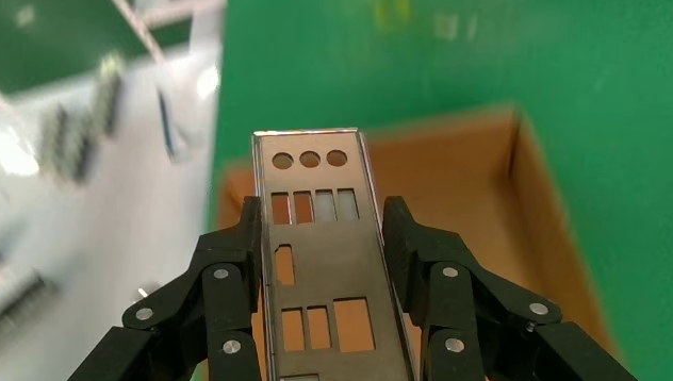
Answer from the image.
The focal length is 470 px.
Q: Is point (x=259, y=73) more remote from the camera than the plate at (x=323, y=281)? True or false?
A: true
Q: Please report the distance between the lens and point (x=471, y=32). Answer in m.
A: approximately 0.367 m
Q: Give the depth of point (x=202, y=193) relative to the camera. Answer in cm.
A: approximately 48.8 cm
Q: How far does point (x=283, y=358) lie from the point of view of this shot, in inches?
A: approximately 5.3 in
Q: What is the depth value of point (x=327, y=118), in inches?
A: approximately 13.9 in
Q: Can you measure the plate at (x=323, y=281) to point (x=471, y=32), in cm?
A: approximately 28.4 cm
